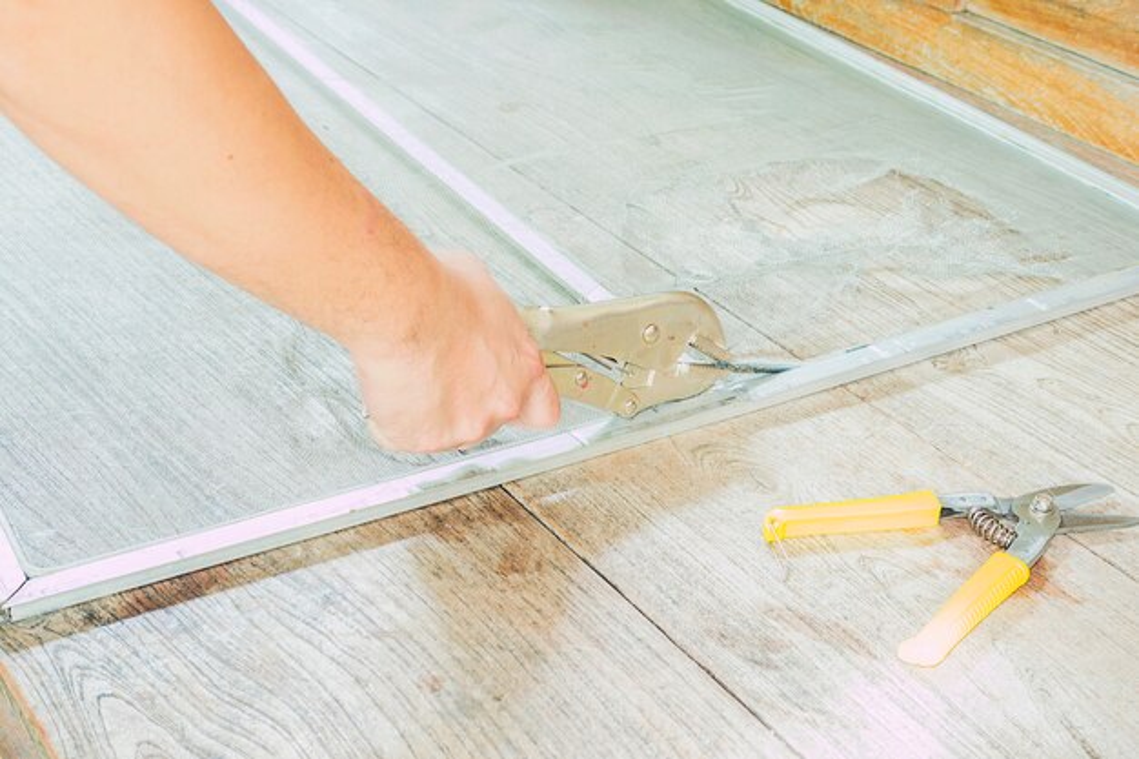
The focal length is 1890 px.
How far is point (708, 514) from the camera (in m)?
0.970
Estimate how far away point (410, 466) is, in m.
0.986
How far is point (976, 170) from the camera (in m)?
1.390
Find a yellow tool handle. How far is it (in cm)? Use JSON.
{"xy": [854, 516], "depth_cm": 94.6}
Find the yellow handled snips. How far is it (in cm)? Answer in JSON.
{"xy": [983, 517], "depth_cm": 95.3}
